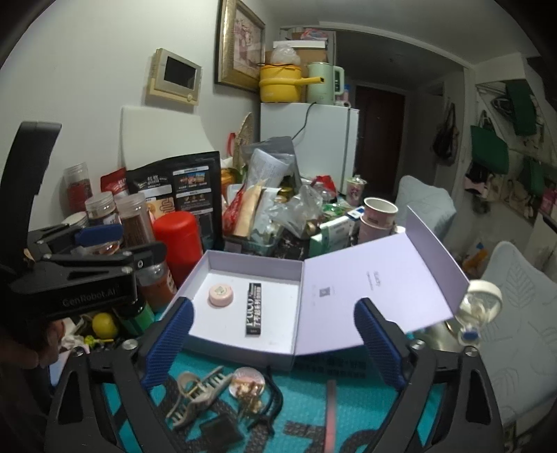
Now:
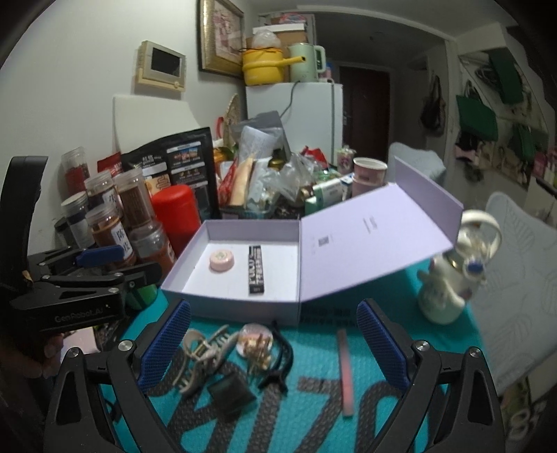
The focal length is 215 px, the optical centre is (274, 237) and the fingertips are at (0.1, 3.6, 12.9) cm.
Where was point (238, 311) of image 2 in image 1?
[234, 353]
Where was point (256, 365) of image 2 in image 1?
[246, 408]
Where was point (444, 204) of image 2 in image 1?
[449, 268]
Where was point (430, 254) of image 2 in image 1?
[429, 324]
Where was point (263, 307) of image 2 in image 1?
[259, 354]
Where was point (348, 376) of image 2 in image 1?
[332, 425]
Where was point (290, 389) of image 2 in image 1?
[277, 431]
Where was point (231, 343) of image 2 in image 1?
[224, 383]
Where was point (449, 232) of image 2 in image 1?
[451, 301]
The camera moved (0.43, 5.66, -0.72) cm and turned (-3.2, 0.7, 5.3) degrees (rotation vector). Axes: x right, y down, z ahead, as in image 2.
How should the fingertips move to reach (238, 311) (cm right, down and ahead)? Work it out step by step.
In image 1: (234, 353)
Lens distortion: too large to triangulate
Depth by eye ≈ 30.5 cm
Right of the camera ≈ -5.4 cm
Down from the camera ≈ 11.1 cm
From the fingertips = (right, down, depth) − fingertips = (-5.4, 11.1, 30.5) − (0.1, 3.6, 12.9) = (-5.5, 7.5, 17.6) cm
Between the fingers? no
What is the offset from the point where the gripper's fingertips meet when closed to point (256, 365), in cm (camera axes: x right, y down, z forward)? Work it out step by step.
In image 1: (246, 408)
Lens distortion: too large to triangulate
Depth by eye ≈ 23.2 cm
Right of the camera ≈ -2.2 cm
Down from the camera ≈ 15.7 cm
From the fingertips = (right, down, depth) − fingertips = (-2.2, 15.7, 23.2) − (0.1, 3.6, 12.9) = (-2.3, 12.1, 10.3) cm
Between the fingers? no
